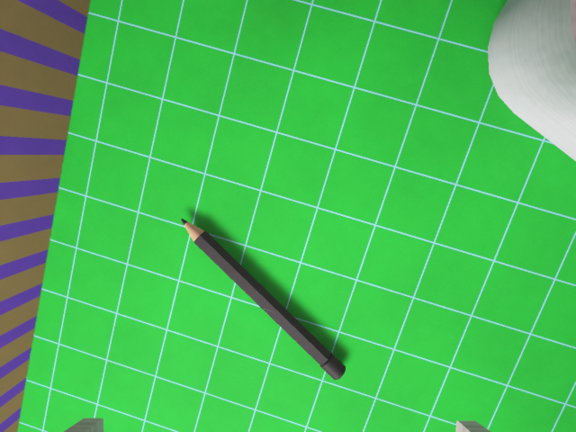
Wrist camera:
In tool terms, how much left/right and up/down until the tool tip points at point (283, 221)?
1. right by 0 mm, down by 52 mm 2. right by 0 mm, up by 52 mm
2
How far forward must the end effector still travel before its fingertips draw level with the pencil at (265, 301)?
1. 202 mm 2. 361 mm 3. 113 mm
3
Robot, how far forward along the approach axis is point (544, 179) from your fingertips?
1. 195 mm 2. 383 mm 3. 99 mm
3
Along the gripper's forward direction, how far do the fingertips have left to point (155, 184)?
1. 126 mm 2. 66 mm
1
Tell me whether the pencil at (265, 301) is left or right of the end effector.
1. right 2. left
2
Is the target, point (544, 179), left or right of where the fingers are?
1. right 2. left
1
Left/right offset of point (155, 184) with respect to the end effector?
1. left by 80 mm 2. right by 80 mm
1
